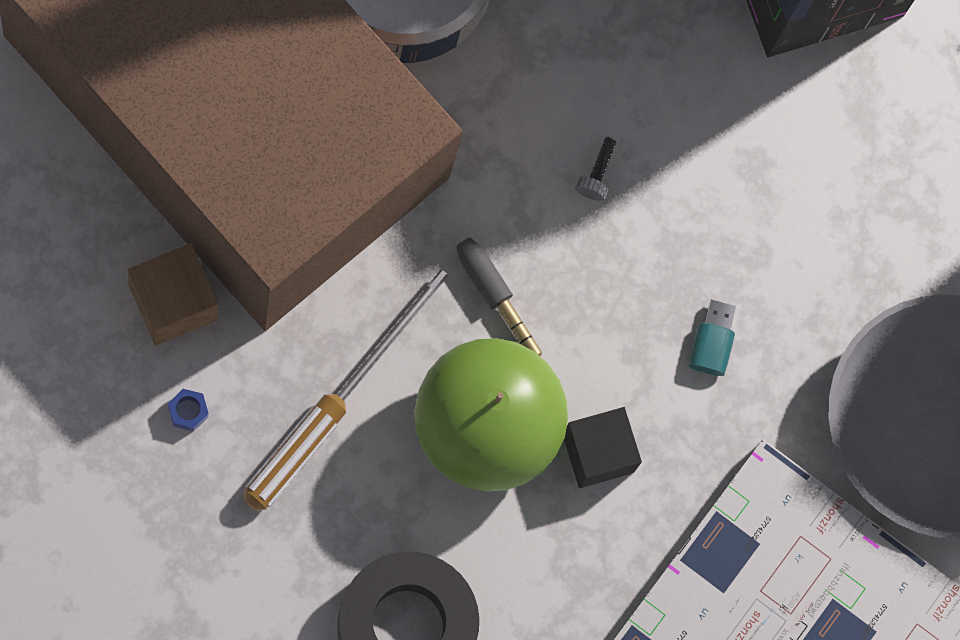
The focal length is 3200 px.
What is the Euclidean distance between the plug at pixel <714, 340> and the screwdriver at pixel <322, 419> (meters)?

0.18

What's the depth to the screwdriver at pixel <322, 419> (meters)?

1.41

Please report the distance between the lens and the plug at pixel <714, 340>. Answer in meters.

1.44

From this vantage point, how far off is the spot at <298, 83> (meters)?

1.38

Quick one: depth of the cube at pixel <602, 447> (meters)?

1.41

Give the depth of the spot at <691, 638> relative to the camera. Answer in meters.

1.40

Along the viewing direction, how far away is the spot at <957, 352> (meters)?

1.45

